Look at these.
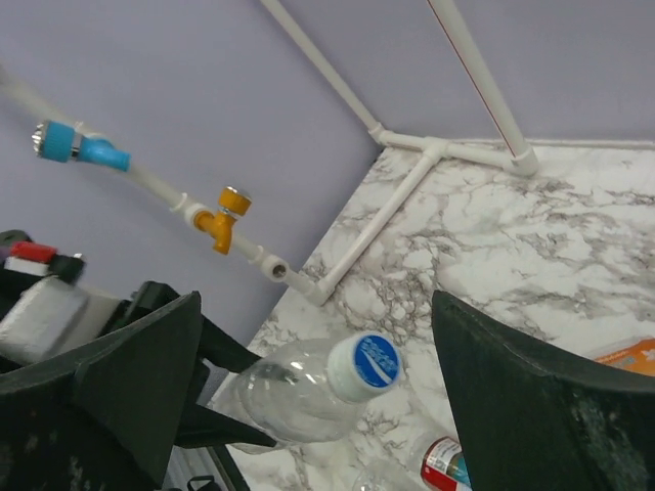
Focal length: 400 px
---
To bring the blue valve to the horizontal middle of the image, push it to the right.
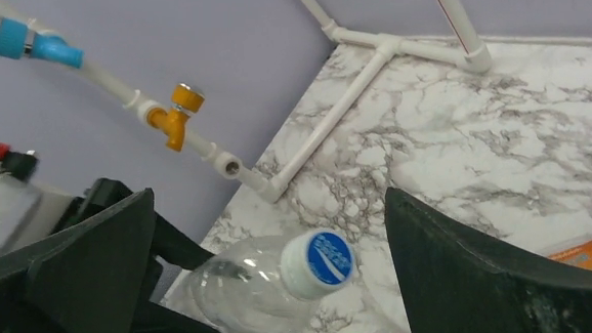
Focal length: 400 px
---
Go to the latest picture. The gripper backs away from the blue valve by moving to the right.
